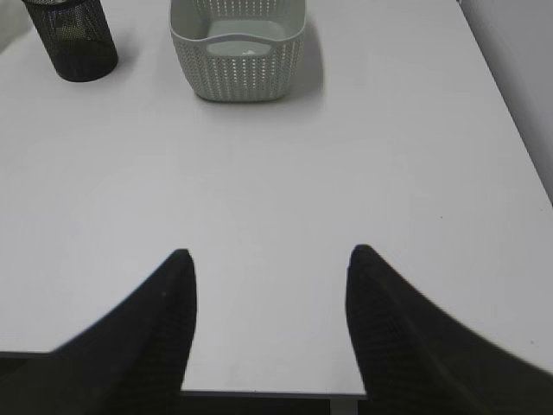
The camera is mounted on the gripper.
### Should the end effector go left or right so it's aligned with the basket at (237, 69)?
left

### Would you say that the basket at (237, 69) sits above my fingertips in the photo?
Yes

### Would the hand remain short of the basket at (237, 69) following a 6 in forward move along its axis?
Yes

